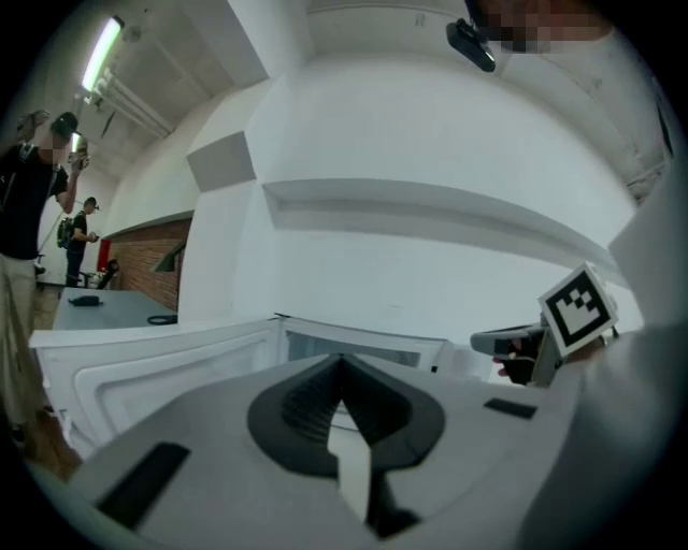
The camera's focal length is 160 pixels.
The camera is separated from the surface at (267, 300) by 704 mm.
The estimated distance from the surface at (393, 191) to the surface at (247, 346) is 659 mm.
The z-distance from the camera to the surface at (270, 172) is 579 mm.
